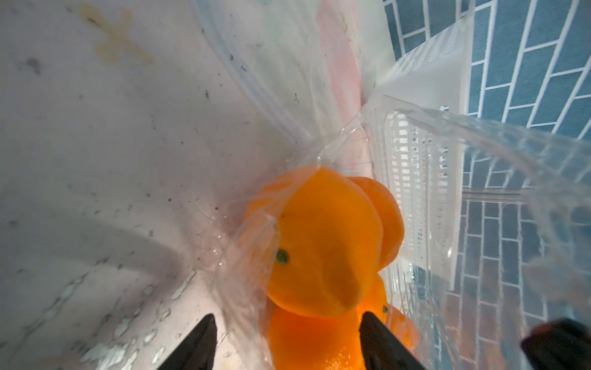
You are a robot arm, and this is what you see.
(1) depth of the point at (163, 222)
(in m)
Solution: 0.10 meters
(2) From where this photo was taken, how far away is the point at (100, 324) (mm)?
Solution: 84 millimeters
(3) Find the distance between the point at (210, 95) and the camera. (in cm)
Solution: 12 centimeters
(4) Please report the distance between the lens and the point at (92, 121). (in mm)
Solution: 80 millimeters
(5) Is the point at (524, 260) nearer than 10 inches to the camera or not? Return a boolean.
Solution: False
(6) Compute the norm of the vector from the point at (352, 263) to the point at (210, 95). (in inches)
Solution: 4 inches
